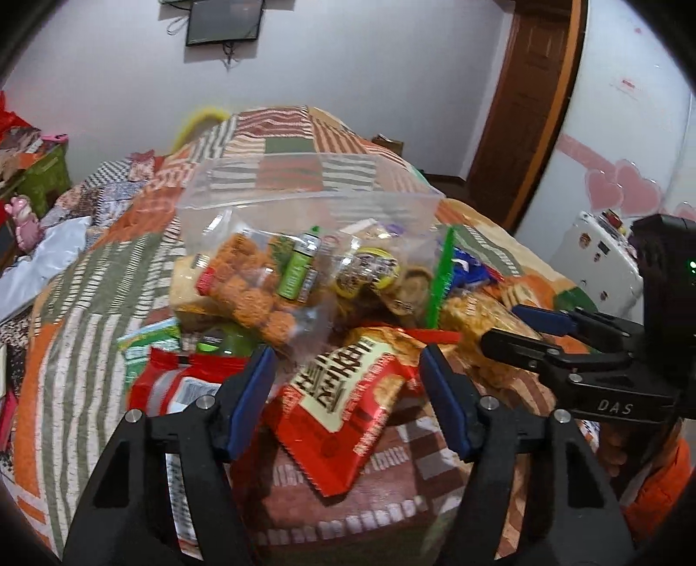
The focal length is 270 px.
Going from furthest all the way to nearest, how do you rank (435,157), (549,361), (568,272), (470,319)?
(435,157), (568,272), (470,319), (549,361)

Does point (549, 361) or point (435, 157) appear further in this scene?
point (435, 157)

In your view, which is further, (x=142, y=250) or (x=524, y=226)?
(x=524, y=226)

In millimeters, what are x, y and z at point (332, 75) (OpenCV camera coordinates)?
(-97, -1246, 1265)

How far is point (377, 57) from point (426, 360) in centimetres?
185.6

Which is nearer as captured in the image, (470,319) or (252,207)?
(470,319)

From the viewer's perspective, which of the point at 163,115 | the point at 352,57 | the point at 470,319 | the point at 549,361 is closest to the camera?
the point at 549,361

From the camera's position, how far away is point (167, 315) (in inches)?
7.33

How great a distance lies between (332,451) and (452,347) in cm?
7.3

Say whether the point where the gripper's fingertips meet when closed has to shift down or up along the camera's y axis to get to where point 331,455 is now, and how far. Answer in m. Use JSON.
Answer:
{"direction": "down", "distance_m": 0.038}

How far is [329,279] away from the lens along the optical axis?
153mm

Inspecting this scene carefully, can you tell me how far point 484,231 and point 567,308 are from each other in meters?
0.19

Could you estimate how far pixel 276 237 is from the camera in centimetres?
15.8

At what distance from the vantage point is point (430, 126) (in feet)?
5.84

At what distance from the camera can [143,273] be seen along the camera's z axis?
0.22 m

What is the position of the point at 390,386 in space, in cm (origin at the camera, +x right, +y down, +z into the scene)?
(1.8, 4.5, 10.7)

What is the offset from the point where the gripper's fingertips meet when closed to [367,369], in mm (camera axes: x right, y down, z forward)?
(9, 5, -15)

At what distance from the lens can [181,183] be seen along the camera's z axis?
0.36 meters

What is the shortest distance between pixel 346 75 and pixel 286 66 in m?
0.38

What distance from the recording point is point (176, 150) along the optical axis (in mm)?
1195

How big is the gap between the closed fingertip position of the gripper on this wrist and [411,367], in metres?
0.03

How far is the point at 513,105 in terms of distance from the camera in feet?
4.87

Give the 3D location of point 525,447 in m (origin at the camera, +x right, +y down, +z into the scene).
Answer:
(0.051, 0.048, 0.054)

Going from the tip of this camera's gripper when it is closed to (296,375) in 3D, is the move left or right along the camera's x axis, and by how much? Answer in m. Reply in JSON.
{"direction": "left", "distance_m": 0.030}

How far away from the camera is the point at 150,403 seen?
0.296 ft

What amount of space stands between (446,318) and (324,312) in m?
0.09

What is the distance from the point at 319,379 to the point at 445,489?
0.286ft
